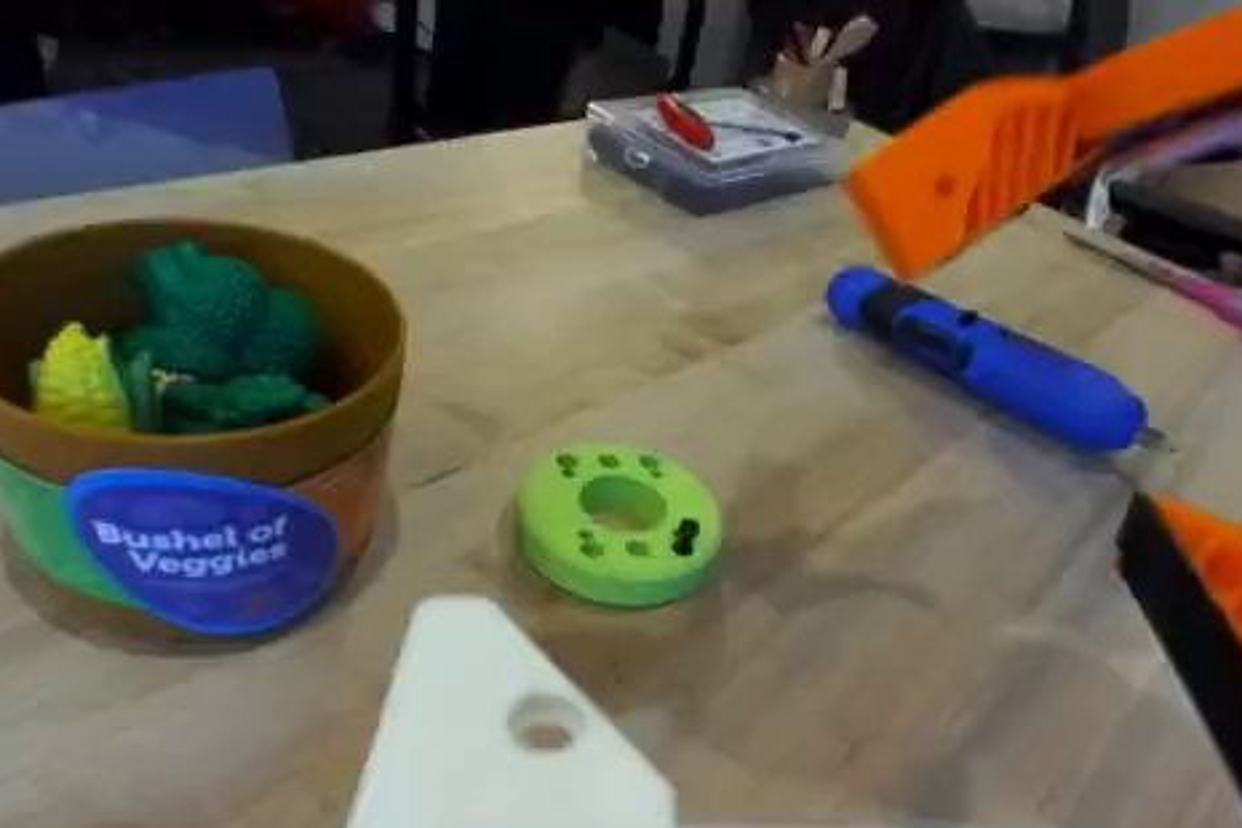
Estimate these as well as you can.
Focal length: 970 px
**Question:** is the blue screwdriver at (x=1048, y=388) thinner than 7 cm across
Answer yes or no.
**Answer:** yes

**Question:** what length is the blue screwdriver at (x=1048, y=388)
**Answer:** Looks like 23.0 cm.

